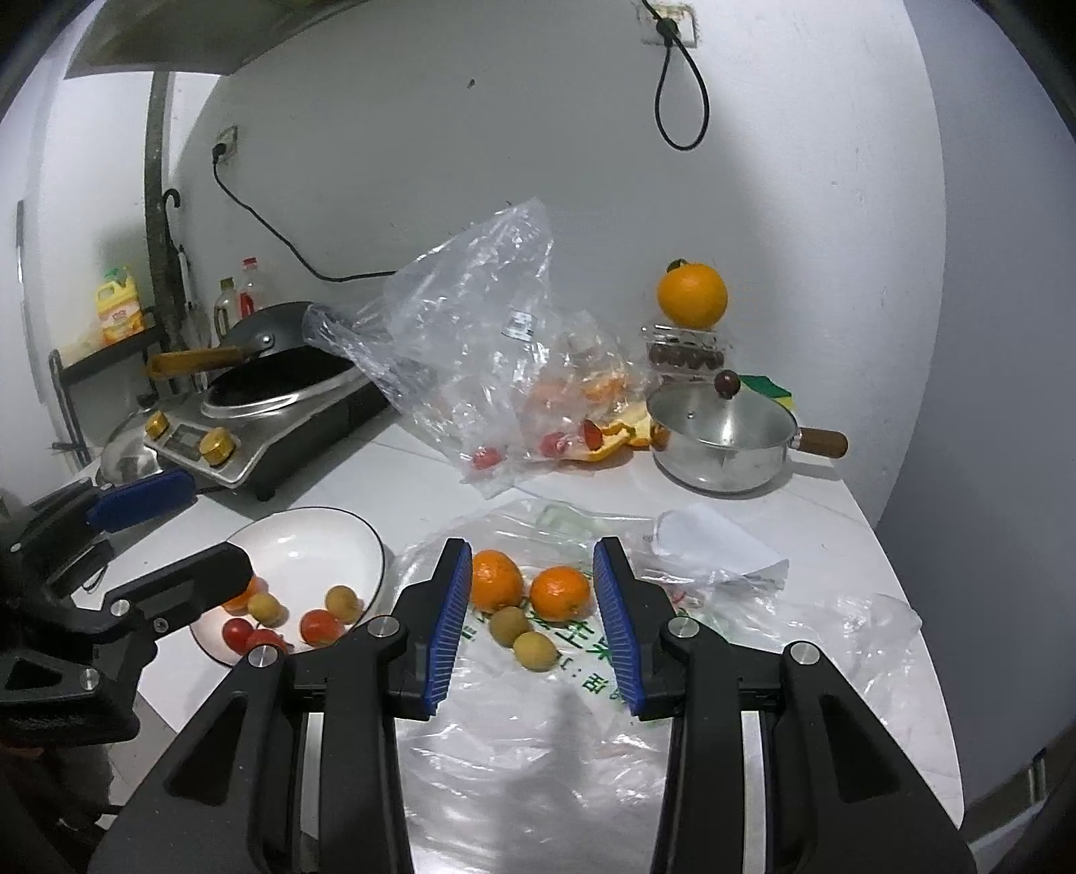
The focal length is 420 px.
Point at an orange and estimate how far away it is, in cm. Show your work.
Pixel: (495, 575)
Edges: (496, 550), (496, 610)
Apparent span = 610 - 550 = 60 px
Real span ~ 4.0 cm
Distance from the camera = focal length * real span / apparent span = 420 * 4.0 / 60 = 28.0 cm
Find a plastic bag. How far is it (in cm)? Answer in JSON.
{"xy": [532, 772], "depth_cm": 16.7}
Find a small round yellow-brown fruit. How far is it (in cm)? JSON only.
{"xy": [532, 647], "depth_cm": 22.7}
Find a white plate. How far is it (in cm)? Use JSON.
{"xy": [304, 550], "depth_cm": 31.8}
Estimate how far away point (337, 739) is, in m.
0.045
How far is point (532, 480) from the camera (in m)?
0.424
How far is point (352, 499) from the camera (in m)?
0.402
